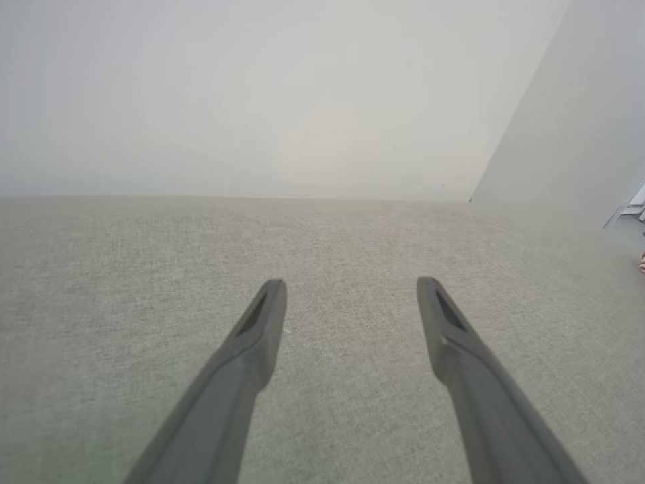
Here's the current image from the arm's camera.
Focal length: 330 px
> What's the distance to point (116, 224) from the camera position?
268 mm
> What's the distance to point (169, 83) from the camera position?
367 mm
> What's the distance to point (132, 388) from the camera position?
168 mm
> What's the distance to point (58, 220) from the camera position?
263 mm
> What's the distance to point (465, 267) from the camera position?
284 mm
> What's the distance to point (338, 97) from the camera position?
451 mm
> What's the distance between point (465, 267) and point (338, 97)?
298 mm
